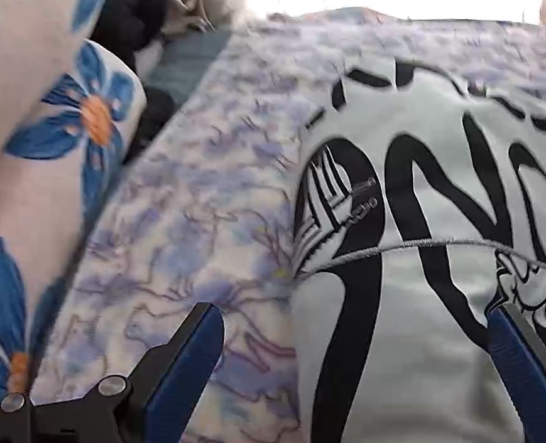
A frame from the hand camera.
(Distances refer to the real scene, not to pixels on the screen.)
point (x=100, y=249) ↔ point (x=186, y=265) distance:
13.3 cm
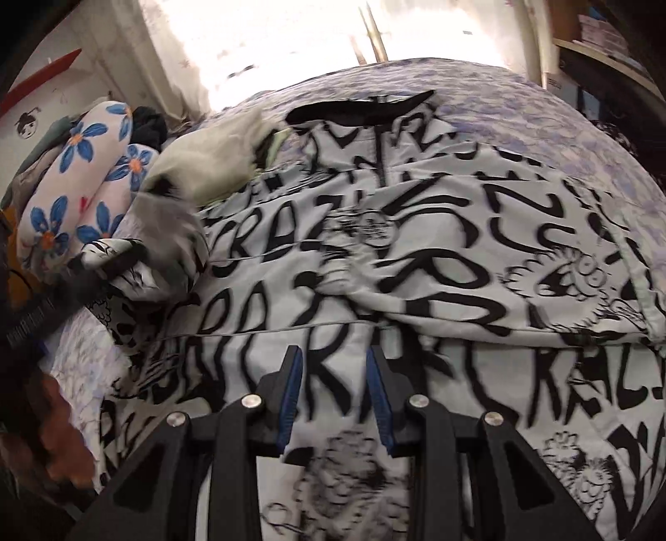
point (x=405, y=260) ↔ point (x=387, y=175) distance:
15.3 cm
